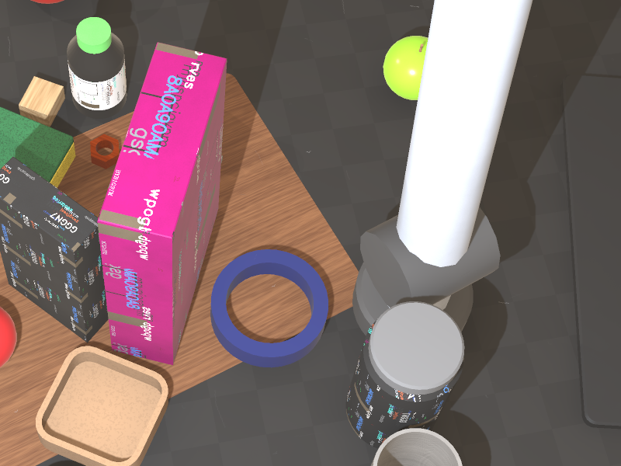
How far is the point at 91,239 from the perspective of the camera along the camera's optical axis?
40.51 inches

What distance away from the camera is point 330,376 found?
1.18 metres

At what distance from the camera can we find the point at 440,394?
1040mm

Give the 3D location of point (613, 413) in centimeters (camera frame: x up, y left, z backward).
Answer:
(-15.5, -26.0, -117.2)

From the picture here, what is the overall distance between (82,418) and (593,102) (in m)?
0.57

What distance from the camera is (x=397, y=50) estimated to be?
1277 mm

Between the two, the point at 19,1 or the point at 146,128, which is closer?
the point at 146,128

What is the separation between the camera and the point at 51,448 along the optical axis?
111.8 cm

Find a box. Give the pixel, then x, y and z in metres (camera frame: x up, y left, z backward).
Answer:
(163, 202), at (0.022, 0.104, -0.964)

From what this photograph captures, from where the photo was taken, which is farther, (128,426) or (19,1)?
(19,1)

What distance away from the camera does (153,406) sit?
3.766 feet

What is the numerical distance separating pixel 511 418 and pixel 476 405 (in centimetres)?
3.2

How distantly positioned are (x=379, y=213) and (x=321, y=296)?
0.11 m

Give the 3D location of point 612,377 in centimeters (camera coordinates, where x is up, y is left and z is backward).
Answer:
(-12.6, -26.2, -118.7)

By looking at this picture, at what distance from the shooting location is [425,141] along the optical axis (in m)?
0.95

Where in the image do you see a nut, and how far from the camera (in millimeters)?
[102, 144], 1253 millimeters

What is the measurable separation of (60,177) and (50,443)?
0.831 ft

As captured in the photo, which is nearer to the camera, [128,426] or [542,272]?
[128,426]

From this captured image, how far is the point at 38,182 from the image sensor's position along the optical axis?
40.79 inches
